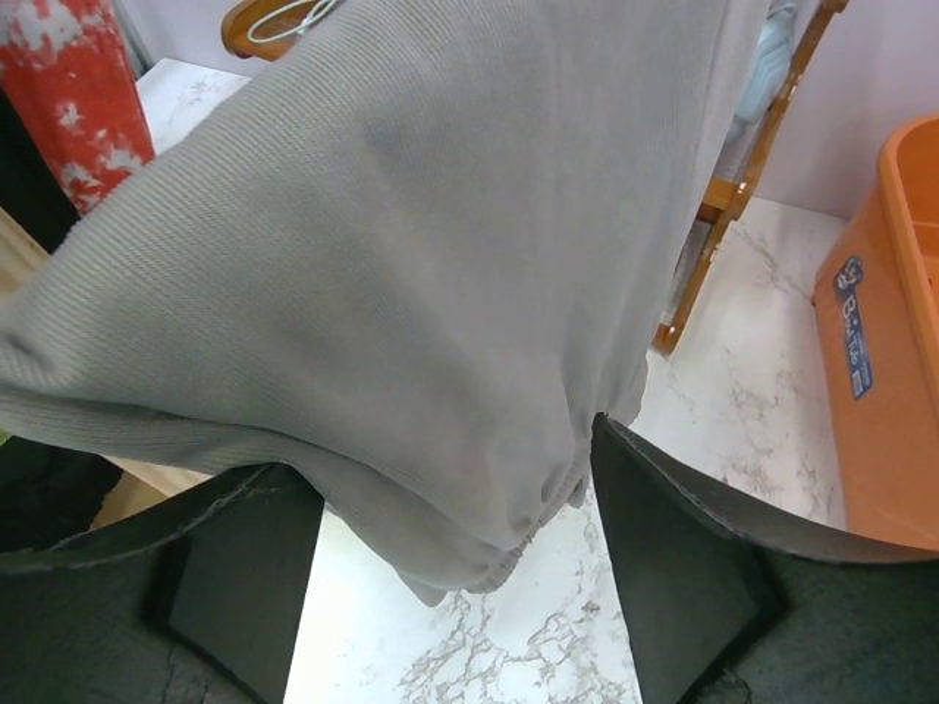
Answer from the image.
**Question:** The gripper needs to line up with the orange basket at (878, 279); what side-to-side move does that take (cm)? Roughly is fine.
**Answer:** right 31 centimetres

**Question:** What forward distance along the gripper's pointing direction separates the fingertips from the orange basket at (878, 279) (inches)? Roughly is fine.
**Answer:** ~9 inches

